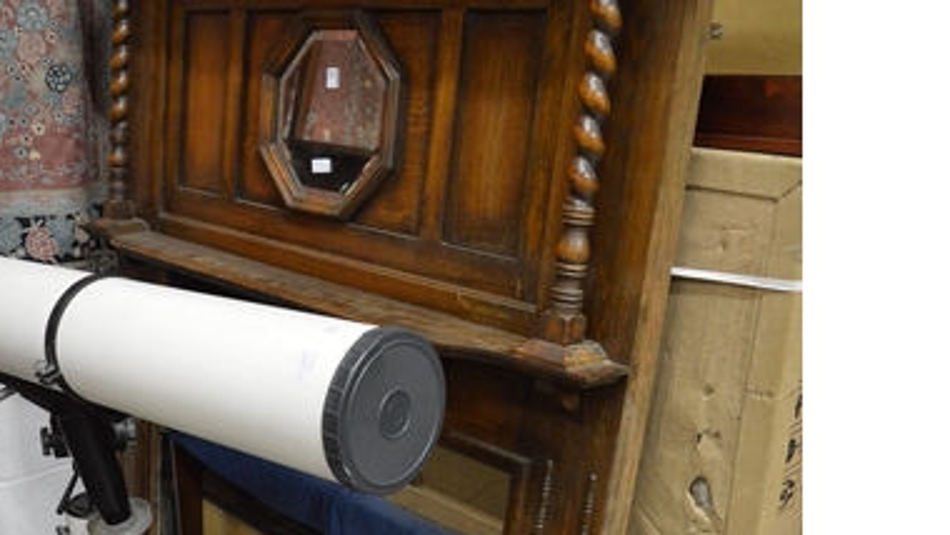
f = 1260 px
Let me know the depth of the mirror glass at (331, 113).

In camera coordinates, the mirror glass at (331, 113) has a depth of 6.8 ft.

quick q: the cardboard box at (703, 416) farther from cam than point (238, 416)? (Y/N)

Y

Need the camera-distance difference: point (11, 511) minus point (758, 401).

The depth of point (11, 511) exceeds that of point (758, 401) by 3.1 ft.

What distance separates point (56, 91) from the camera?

Point (56, 91) sits 8.2 ft from the camera.

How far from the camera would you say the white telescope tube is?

The z-distance from the camera to the white telescope tube is 5.0 ft.

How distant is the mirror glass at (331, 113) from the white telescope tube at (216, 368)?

The estimated distance from the mirror glass at (331, 113) to the white telescope tube at (216, 368) is 2.3 ft.

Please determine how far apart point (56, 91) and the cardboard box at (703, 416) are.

Going straight from point (56, 91) to the cardboard box at (703, 416) covers 4.8 ft.

